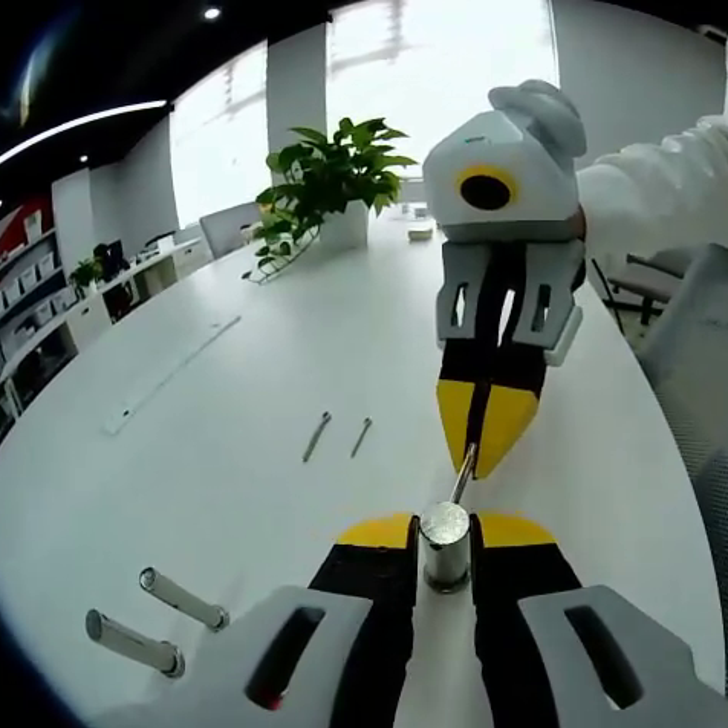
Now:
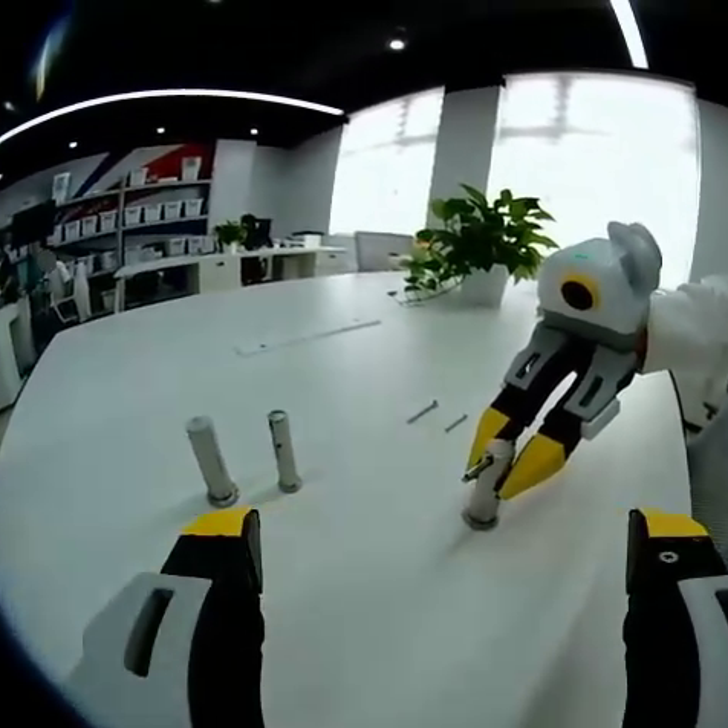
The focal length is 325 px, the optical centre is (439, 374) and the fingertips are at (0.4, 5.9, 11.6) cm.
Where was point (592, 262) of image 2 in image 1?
[493, 142]
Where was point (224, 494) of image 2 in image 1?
[169, 666]
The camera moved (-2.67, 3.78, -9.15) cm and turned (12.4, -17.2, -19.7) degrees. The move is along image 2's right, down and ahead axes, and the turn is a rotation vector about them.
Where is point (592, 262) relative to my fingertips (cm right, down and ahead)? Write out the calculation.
In image 1: (493, 142)
Lens distortion: too large to triangulate
Estimated depth ~ 17.4 cm
Right of the camera ~ 9.3 cm
Down from the camera ~ -6.8 cm
Offset = (right, down, depth) - fingertips = (9.3, -6.8, 17.4) - (0.4, 5.9, 11.6) = (8.9, -12.7, 5.8) cm
Would closing now pinch that exact spot? no
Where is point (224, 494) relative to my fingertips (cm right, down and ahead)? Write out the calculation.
In image 1: (169, 666)
Lens distortion: too large to triangulate
Estimated depth ~ 18.2 cm
Right of the camera ~ -15.3 cm
Down from the camera ~ 8.6 cm
Offset = (right, down, depth) - fingertips = (-15.3, 8.6, 18.2) - (0.4, 5.9, 11.6) = (-15.7, 2.7, 6.6) cm
Would closing now pinch that exact spot? no
